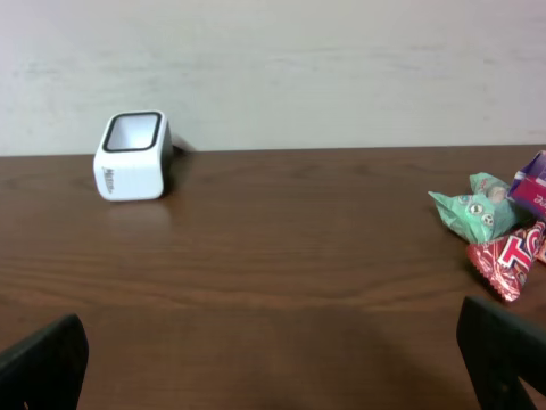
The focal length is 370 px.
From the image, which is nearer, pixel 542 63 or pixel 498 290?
pixel 498 290

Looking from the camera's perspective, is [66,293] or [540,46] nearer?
[66,293]

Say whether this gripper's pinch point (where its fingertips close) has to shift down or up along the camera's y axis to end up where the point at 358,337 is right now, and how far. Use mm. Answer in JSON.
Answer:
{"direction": "down", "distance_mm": 71}

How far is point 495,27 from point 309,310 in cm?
46.9

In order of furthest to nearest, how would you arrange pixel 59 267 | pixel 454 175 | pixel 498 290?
pixel 454 175 → pixel 59 267 → pixel 498 290

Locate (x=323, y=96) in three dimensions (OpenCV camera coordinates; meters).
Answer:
(0.077, -0.167, 0.568)

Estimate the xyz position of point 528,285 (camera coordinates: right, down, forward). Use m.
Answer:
(0.229, 0.072, 0.335)

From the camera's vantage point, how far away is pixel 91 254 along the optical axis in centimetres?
39.8

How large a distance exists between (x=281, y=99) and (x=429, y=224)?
291mm

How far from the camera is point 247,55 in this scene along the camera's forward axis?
543mm

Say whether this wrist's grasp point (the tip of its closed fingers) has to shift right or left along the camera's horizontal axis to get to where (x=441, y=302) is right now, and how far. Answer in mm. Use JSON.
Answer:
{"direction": "right", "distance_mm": 149}

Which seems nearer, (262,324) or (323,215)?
(262,324)

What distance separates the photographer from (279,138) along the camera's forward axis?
608 millimetres

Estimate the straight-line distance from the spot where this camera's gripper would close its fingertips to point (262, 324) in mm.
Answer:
224

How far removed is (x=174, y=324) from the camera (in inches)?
12.29

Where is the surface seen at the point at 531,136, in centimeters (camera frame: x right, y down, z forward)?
(40.4, -10.8, 58.5)

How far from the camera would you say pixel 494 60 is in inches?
20.90

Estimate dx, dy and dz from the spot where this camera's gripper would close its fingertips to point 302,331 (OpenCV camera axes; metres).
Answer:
(0.027, 0.069, 0.206)

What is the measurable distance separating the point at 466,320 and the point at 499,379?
0.047 ft

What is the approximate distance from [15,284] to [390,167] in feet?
1.60

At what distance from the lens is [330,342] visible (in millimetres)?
292

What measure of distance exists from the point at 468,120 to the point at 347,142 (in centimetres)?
18.5

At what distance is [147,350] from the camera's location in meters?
0.29

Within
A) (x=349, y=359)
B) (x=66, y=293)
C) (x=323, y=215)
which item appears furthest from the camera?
(x=323, y=215)

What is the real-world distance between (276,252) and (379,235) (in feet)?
0.38

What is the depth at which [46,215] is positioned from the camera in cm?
47.0

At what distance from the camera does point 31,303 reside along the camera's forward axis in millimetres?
337
